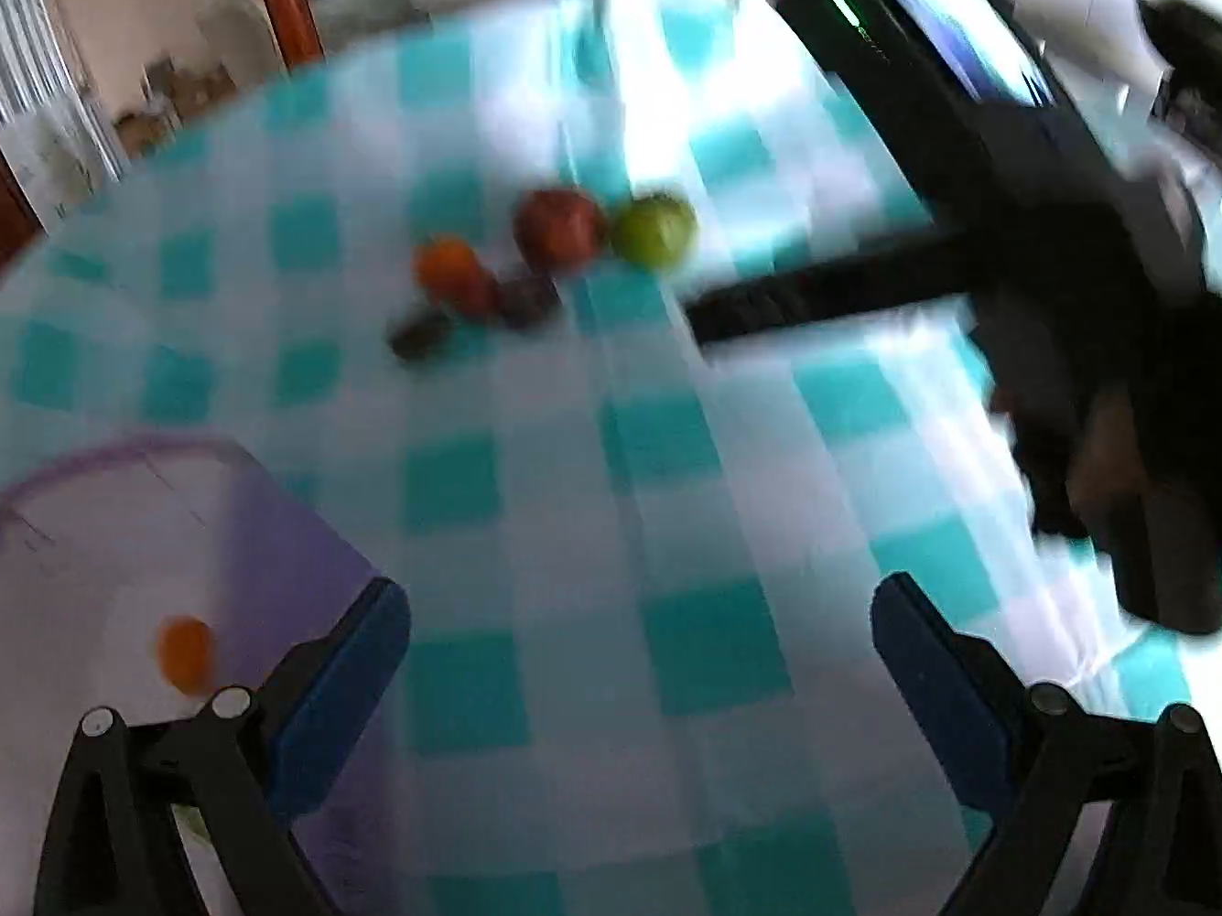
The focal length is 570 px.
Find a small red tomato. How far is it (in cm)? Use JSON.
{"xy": [560, 225], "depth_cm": 34.0}
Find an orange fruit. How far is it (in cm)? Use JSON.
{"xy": [184, 642], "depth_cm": 19.9}
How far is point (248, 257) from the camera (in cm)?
33.4
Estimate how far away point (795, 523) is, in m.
0.257
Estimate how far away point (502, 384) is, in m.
0.320
